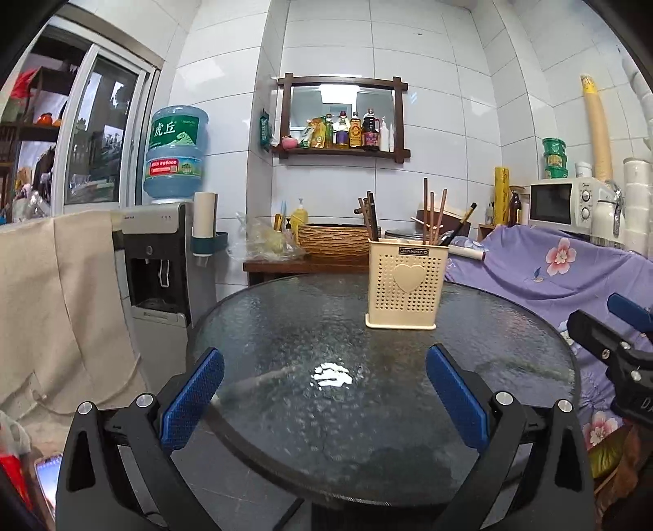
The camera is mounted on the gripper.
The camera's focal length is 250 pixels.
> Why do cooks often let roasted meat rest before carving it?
Resting helps the meat hold on to its juices when it is cut.
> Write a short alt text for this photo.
A tiled kitchen with a dark glass table, a water dispenser and a microwave, seen past black and blue grippers.
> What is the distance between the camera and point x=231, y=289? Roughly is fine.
Approximately 111 centimetres.
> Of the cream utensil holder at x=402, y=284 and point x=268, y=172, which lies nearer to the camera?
The cream utensil holder at x=402, y=284 is the nearer one.
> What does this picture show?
It shows a kitchen with white tiled walls, where a cream holder of utensils stands on a glass-topped table and robot grippers reach in from the bottom and right.
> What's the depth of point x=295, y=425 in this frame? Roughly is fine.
Roughly 22 centimetres.
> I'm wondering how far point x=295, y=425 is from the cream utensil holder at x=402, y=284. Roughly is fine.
I'd say 29 centimetres.
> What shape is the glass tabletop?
The tabletop is round.
